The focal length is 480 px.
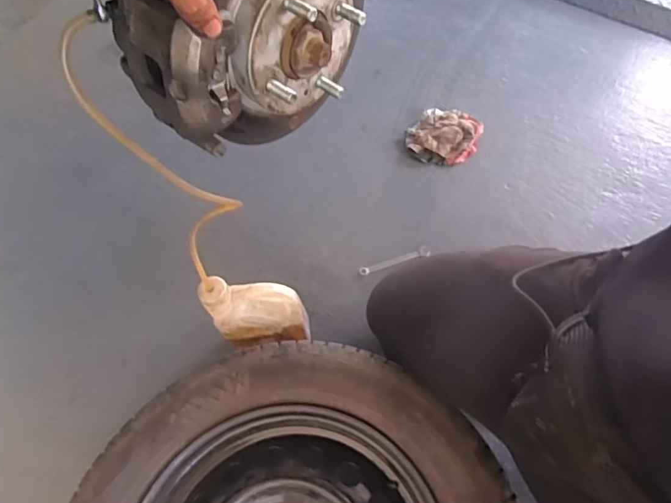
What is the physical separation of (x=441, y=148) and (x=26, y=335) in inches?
34.38

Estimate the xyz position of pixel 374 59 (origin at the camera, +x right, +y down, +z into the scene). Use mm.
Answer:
(99, -483, 1213)

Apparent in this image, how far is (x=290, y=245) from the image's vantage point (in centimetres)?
96.7

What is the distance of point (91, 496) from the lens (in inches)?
23.24

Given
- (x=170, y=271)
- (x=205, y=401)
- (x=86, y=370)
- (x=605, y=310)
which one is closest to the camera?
(x=605, y=310)

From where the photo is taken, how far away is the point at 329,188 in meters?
1.000

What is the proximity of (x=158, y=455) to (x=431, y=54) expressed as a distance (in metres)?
1.072

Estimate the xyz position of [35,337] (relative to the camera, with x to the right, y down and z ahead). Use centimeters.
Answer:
(-53.7, 15.5, 88.9)

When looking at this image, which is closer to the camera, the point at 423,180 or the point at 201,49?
the point at 201,49

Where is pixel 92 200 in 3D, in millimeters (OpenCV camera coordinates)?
(-514, -108, 1047)

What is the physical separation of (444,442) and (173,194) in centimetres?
75.9

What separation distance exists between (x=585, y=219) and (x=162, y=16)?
2.700 feet

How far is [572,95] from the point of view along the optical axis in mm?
1089

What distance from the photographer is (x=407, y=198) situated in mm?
972

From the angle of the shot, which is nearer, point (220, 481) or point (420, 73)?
point (220, 481)

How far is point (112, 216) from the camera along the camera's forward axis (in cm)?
103.1

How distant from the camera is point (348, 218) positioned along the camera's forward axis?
0.973m

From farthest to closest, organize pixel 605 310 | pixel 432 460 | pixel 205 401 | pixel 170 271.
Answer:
pixel 170 271
pixel 205 401
pixel 432 460
pixel 605 310

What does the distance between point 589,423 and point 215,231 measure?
76.4 centimetres

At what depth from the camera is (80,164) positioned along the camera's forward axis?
1.075 metres

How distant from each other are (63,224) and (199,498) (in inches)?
26.73

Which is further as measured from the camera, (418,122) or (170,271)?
(418,122)

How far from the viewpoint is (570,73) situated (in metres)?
1.122
